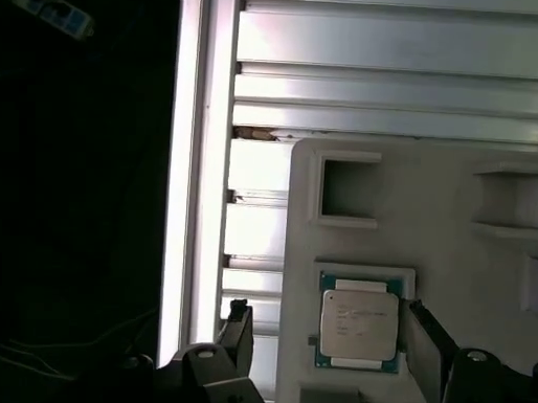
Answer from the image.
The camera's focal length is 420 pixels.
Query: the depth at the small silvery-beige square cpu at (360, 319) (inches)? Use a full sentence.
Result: The range from the camera to the small silvery-beige square cpu at (360, 319) is 9.1in.
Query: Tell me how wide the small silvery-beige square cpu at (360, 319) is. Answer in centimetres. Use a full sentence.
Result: For the small silvery-beige square cpu at (360, 319), the width is 4.2cm.
